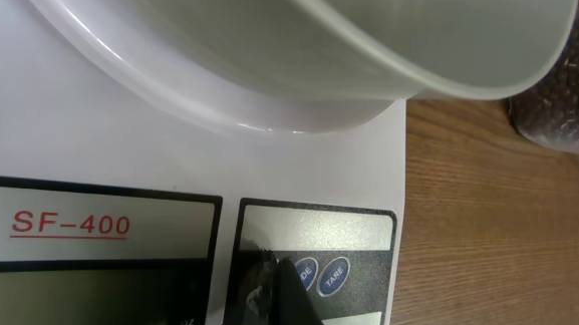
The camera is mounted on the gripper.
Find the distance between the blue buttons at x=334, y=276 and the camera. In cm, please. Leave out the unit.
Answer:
12
